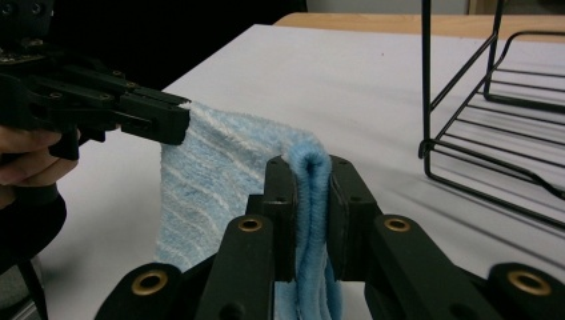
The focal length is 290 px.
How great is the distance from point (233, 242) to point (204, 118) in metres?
0.121

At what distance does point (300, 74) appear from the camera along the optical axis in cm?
40.8

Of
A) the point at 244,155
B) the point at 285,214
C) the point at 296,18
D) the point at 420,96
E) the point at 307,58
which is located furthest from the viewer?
the point at 296,18

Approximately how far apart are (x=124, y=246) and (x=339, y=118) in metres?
0.256

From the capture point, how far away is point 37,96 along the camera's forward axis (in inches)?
5.72

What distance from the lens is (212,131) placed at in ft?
0.536

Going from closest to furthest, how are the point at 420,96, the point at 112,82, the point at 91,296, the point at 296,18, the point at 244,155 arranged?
the point at 244,155, the point at 112,82, the point at 91,296, the point at 420,96, the point at 296,18

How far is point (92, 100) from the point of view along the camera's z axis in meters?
0.158

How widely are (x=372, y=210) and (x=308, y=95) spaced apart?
0.997 ft

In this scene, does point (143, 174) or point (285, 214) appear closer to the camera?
point (285, 214)

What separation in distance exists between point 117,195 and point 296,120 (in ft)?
0.762

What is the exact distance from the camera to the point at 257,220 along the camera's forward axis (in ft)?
0.225

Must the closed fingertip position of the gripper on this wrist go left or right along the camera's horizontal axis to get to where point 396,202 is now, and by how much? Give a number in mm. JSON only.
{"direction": "right", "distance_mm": 79}

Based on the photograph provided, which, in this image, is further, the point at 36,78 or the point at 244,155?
the point at 36,78

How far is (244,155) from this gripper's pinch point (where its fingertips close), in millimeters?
40

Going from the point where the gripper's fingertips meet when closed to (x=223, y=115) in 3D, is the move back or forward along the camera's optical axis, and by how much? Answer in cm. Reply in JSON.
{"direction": "forward", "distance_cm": 5.2}

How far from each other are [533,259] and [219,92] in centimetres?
40.8

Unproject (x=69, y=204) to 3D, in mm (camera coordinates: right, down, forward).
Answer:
(-270, 57, 367)

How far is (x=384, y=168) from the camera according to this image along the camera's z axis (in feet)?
0.813

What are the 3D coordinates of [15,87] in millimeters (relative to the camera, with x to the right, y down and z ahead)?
(-137, -37, 147)

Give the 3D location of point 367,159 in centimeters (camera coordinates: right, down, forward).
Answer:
(7.7, 0.0, 26.1)

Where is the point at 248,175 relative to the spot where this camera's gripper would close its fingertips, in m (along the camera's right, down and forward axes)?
(-0.025, 0.001, 0.026)

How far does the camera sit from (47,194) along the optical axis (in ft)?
0.692

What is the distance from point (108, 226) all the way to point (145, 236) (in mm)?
63

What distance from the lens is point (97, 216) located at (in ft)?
1.086

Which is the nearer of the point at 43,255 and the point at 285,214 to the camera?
the point at 285,214

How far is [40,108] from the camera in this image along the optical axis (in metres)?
0.152
